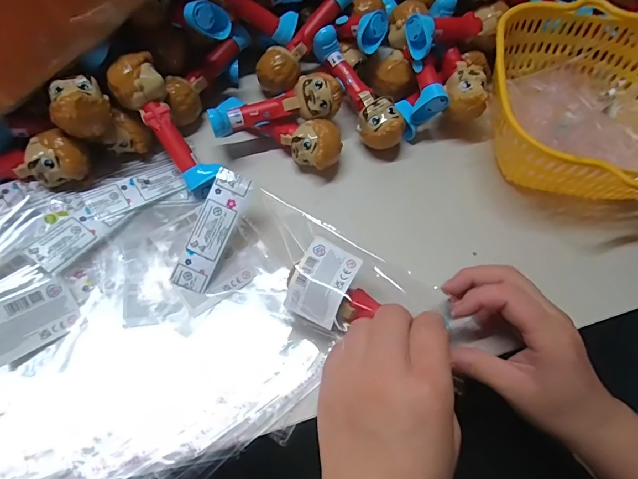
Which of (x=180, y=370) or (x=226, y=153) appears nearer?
(x=180, y=370)

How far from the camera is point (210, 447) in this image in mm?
267

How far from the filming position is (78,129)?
31.1 centimetres

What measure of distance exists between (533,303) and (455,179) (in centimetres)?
15.2

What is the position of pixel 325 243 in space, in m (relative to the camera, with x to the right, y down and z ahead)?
(0.005, 0.003, 0.292)

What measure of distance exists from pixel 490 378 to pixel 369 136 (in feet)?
0.746

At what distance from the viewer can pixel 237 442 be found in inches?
10.56

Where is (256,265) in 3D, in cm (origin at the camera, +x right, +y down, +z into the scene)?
(-5.3, 2.2, 33.1)

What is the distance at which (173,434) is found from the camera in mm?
268

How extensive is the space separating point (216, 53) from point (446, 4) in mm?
233

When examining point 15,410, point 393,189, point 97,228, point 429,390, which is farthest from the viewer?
point 393,189

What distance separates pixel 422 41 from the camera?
14.09 inches

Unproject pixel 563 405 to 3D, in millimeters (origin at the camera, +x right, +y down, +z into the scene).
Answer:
(155, 105, 248)

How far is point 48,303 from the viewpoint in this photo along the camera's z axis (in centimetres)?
28.4

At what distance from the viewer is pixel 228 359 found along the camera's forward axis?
0.295 meters

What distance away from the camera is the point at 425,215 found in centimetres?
36.6

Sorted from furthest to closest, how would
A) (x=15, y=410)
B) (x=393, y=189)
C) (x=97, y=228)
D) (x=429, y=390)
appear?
(x=393, y=189) > (x=97, y=228) > (x=15, y=410) > (x=429, y=390)

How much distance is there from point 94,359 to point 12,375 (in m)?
0.053

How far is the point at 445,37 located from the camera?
15.44 inches

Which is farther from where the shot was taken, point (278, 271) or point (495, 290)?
point (278, 271)

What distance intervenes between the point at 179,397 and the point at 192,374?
0.056 feet

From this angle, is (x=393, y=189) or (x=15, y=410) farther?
(x=393, y=189)

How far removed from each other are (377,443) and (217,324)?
160 millimetres
